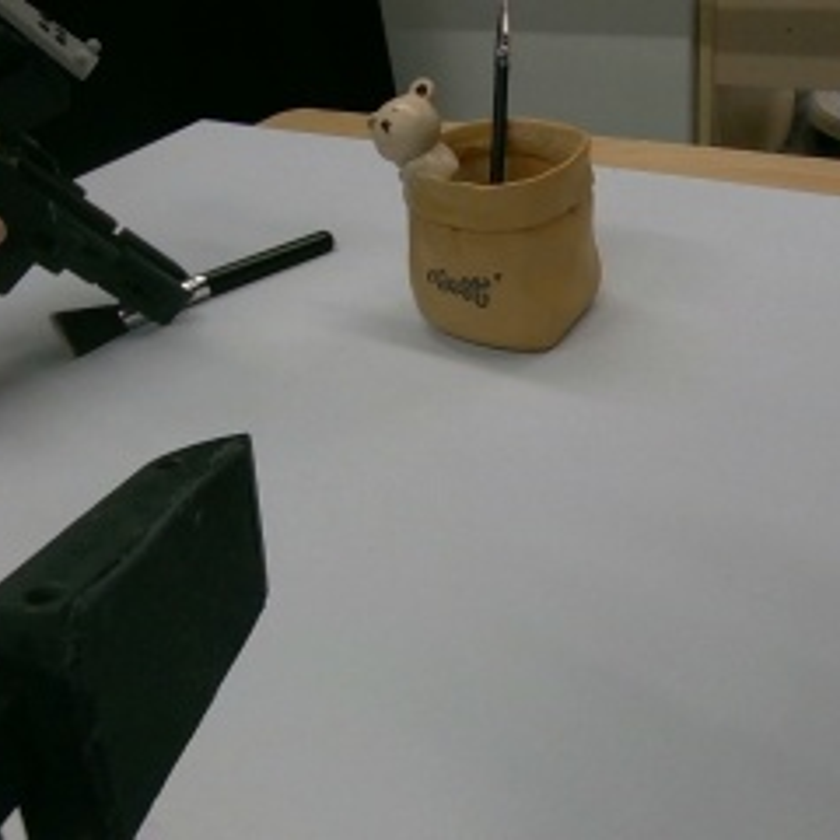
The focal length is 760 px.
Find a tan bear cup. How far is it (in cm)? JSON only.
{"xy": [502, 253], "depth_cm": 29.6}
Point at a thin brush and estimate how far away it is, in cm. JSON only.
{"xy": [96, 323], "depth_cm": 37.6}
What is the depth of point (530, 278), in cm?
30.3
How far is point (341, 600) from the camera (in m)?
0.238
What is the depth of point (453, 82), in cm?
167.9
